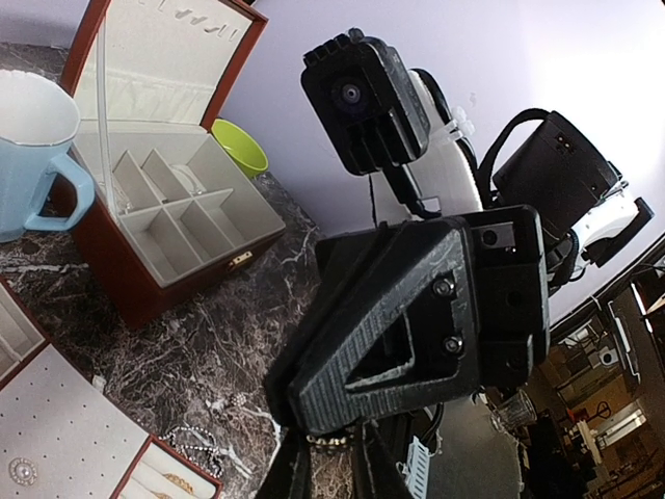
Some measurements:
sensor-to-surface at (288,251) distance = 54 cm.
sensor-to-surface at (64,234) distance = 25 cm.
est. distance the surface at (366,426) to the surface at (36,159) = 22 cm.
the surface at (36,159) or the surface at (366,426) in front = The surface at (366,426).
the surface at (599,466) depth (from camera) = 235 cm.
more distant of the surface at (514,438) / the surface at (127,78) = The surface at (514,438).
